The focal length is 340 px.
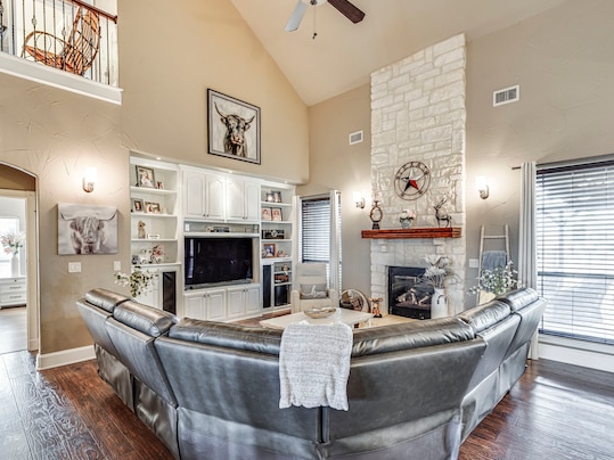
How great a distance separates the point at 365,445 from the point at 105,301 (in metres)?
2.38

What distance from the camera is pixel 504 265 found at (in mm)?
4328

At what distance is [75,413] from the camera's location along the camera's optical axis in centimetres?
287

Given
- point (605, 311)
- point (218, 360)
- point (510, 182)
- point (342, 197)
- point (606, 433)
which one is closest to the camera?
point (218, 360)

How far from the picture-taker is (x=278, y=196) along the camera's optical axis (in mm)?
7144

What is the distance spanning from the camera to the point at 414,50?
207 inches

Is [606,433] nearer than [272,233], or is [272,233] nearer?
[606,433]

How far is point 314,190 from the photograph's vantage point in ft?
22.5

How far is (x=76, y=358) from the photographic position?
4.17 meters

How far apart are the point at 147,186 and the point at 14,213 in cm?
465

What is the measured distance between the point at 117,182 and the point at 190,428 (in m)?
3.58

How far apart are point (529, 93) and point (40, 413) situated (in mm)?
6133

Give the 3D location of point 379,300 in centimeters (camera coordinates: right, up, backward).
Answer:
(107, -103, -497)

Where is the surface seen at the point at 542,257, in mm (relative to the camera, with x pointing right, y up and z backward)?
(2925, -347, -4156)

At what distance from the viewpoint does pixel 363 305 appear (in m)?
5.80

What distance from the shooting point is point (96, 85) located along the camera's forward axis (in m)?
4.35

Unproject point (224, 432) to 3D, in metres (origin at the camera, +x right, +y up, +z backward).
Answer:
(-0.47, -1.16, -1.95)

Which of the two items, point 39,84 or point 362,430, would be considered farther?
point 39,84

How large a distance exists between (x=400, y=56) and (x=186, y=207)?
4146 millimetres

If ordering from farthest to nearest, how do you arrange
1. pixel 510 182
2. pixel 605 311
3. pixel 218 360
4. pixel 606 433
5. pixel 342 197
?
pixel 342 197 → pixel 510 182 → pixel 605 311 → pixel 606 433 → pixel 218 360

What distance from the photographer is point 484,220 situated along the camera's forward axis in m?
4.64

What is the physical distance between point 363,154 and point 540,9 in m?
3.00

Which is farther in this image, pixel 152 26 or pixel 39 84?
pixel 152 26
